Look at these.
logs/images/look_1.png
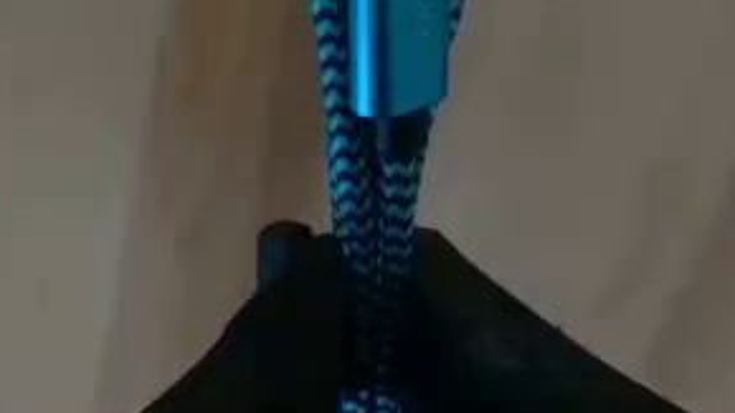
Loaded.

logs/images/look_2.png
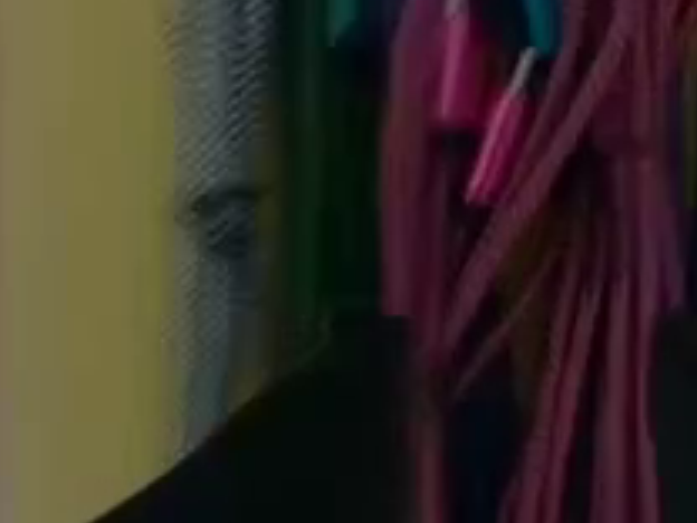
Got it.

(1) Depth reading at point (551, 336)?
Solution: Close to 17.6 centimeters.
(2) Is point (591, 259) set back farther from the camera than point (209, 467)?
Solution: yes
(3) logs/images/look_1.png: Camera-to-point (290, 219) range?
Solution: Maybe 13.4 centimeters.
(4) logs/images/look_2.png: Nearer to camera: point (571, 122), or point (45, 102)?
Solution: It's point (571, 122).
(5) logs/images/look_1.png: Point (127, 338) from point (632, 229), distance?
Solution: ~9.0 centimeters
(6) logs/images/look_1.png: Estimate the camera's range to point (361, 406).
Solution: Roughly 9.2 centimeters.
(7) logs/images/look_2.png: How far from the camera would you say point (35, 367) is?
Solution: Maybe 21.4 centimeters.
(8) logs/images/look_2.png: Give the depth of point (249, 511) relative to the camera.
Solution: That's 6.6 centimeters.
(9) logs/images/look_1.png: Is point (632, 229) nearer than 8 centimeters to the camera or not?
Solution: no
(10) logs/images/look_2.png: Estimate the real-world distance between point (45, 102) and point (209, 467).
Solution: About 14.6 centimeters, straight-line.
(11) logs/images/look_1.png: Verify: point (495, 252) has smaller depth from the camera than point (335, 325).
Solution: no
